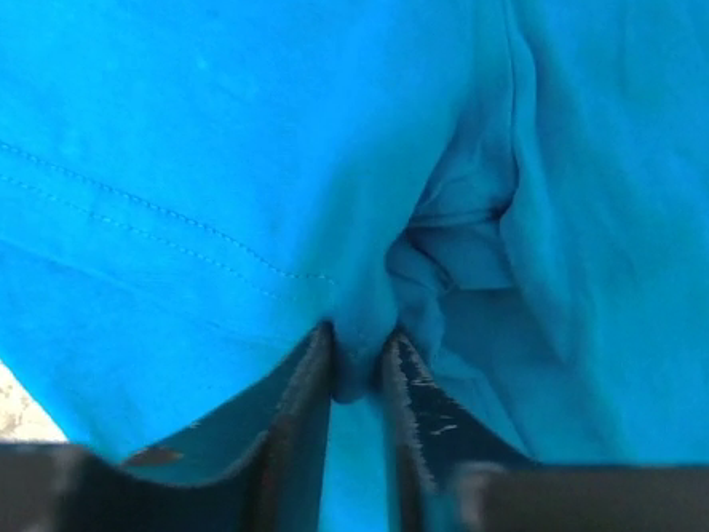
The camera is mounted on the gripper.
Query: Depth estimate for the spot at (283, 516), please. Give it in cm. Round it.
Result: 8 cm
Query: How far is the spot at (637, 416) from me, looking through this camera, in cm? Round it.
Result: 15 cm
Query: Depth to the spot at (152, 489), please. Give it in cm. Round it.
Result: 4 cm
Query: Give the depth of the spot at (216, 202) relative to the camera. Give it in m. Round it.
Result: 0.14 m
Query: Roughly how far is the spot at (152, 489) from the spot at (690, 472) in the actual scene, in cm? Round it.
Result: 3 cm
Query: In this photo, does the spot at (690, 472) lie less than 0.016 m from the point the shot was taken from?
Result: No
